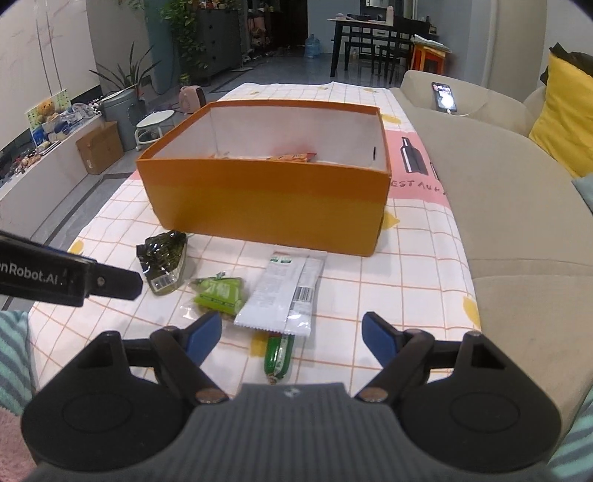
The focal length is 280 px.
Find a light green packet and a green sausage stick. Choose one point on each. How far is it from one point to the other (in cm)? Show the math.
Light green packet: at (219, 291), depth ≈ 24.2 cm
Green sausage stick: at (278, 356), depth ≈ 22.5 cm
Gap in the image plane ≈ 7.6 cm
Depth gap = 24.2 − 22.5 = 1.7 cm
Total distance = √(gap in the image plane² + depth gap²) = √(7.6² + 1.7²) = 7.8 cm
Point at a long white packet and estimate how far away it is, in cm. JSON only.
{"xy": [289, 292], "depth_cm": 25.4}
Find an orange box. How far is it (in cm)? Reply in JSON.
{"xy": [267, 200], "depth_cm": 29.7}
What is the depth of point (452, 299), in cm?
27.8
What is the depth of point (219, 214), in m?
0.327
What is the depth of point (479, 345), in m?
0.073
